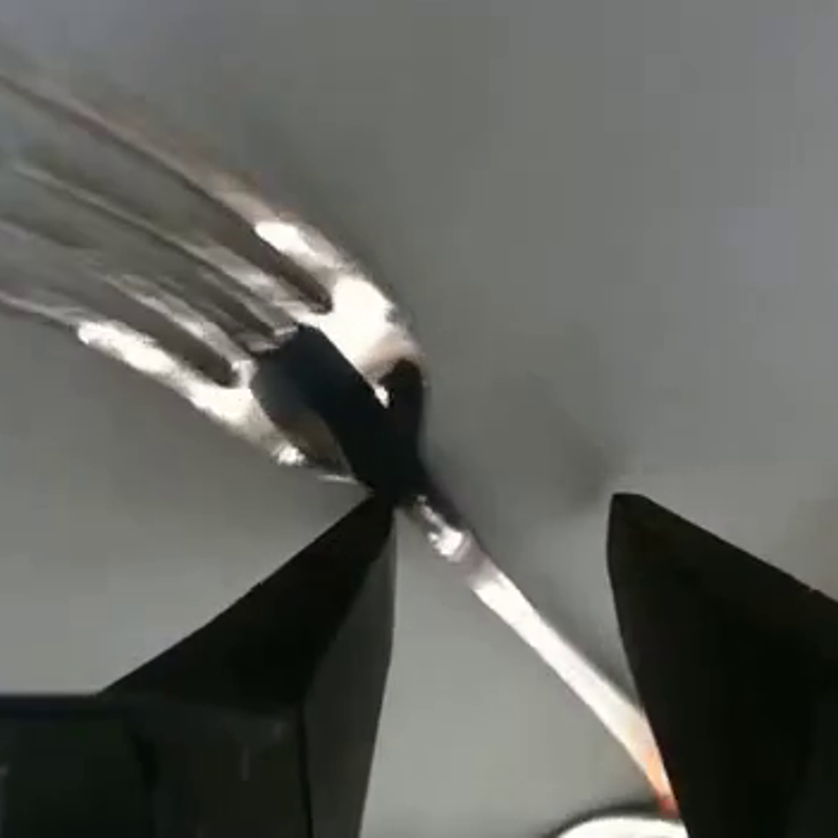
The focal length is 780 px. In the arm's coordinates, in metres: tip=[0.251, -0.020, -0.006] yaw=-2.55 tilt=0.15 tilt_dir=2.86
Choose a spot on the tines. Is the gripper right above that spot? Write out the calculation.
Tines: pixel (96, 230)
Going straight down, the gripper lands at: (521, 530)
Error right in the picture ≈ -0.048 m
Error up in the picture ≈ 0.045 m
Picture right, in the arm's axes = (cos(yaw), sin(yaw)) = (cos(-2.55), sin(-2.55)) = (-0.830, -0.558)
Picture up, in the arm's axes = (-sin(yaw), cos(yaw)) = (0.558, -0.830)
Move = error right · picture right + error up · picture up = -0.048 · (-0.830, -0.558) + 0.045 · (0.558, -0.830) = (0.065, -0.011) m
Target = tip + move = (0.251, -0.020) + (0.065, -0.011) = (0.316, -0.031) m
Length of the move = √(0.065² + (-0.011)²) = 0.066 m
Lined up (within 0.02 m)? 0.066 ≥ 0.02, so no
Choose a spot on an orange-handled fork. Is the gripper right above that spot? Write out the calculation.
Orange-handled fork: pixel (285, 371)
Going straight down, the gripper lands at: (521, 530)
Error right in the picture ≈ -0.031 m
Error up in the picture ≈ 0.028 m
Picture right, in the arm's axes = (cos(yaw), sin(yaw)) = (cos(-2.55), sin(-2.55)) = (-0.830, -0.558)
Picture up, in the arm's axes = (-sin(yaw), cos(yaw)) = (0.558, -0.830)
Move = error right · picture right + error up · picture up = -0.031 · (-0.830, -0.558) + 0.028 · (0.558, -0.830) = (0.041, -0.006) m
Target = tip + move = (0.251, -0.020) + (0.041, -0.006) = (0.292, -0.026) m
Length of the move = √(0.041² + (-0.006)²) = 0.041 m
Lined up (within 0.02 m)? 0.041 ≥ 0.02, so no
